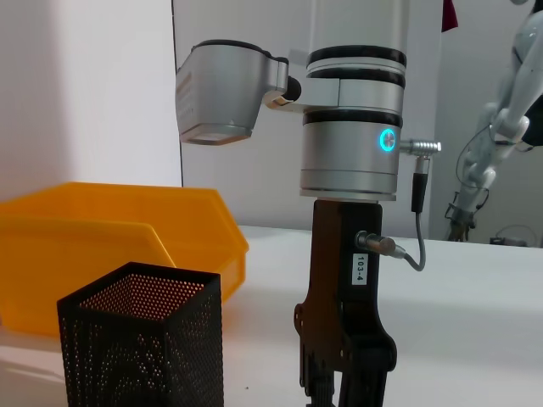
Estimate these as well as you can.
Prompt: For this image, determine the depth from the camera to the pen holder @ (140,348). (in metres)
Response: 0.283m

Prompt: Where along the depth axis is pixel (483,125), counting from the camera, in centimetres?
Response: 195.8cm

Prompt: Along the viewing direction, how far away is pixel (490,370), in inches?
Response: 16.6in

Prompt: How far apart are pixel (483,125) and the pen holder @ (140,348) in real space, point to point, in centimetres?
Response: 193.2cm

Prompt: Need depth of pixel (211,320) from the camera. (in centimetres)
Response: 32.9cm

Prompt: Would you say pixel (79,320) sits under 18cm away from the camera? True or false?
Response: false

